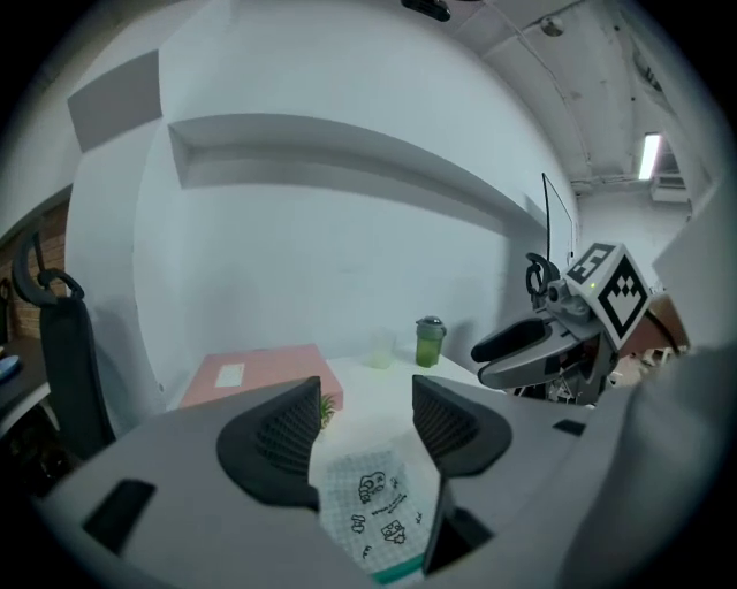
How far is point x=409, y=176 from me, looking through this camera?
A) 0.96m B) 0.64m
B)
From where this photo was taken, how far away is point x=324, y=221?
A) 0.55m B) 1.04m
A)
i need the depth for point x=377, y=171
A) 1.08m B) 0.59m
B)
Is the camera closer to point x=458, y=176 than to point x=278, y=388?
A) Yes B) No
B)
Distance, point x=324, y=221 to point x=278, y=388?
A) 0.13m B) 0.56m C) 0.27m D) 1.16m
B)
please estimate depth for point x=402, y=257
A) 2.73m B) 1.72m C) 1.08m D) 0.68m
D)
